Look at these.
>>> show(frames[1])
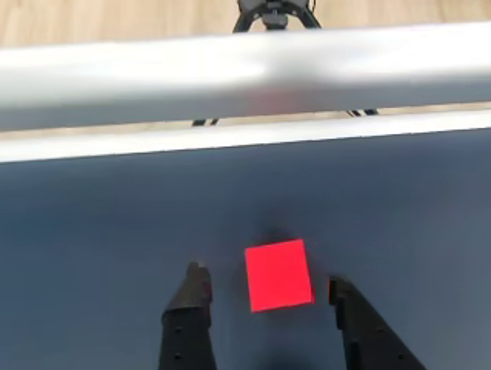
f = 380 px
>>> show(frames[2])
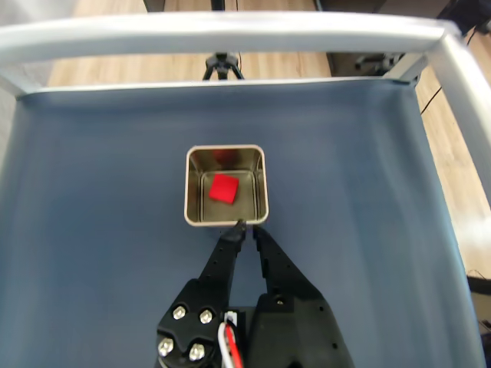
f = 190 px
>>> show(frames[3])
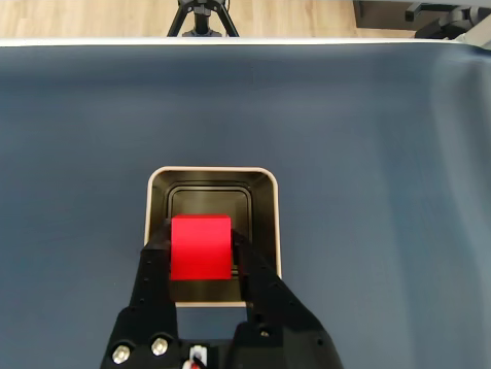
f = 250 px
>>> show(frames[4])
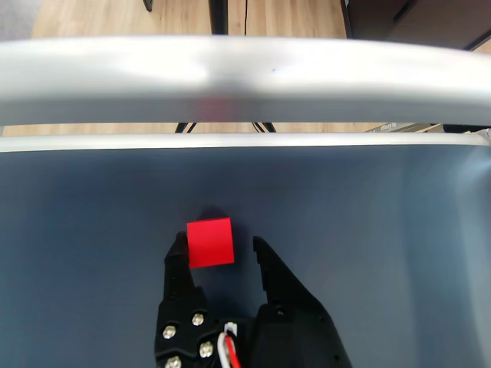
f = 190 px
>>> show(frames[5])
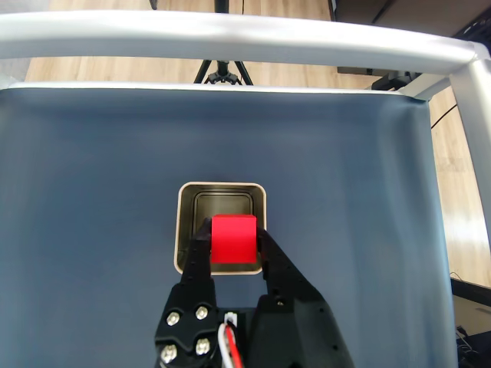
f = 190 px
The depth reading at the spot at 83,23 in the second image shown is 6.9 in.
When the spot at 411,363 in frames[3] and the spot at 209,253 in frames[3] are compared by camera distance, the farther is the spot at 411,363 in frames[3].
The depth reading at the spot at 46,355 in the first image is 7.5 in.
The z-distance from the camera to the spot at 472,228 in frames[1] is 6.6 in.
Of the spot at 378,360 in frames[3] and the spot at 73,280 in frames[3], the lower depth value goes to the spot at 73,280 in frames[3].
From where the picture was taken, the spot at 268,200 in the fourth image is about 6.4 in away.
